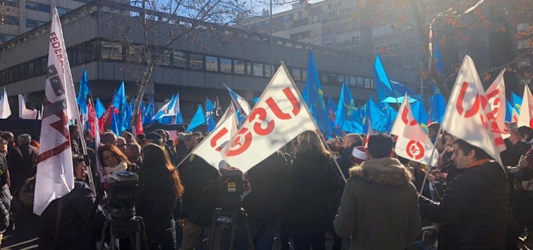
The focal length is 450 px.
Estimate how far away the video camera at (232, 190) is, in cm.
403.5
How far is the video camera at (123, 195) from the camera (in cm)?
360.0
